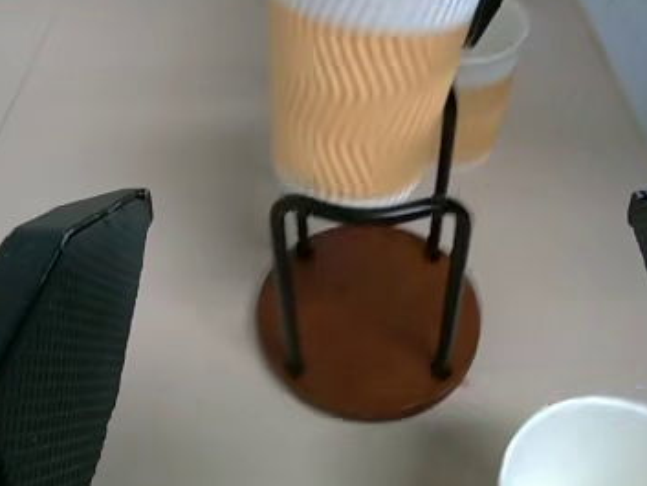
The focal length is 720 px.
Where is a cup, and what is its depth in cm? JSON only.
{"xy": [369, 24], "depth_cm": 21.9}
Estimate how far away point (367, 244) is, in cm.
36.5
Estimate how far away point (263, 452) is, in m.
0.298
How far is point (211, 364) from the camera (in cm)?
32.9
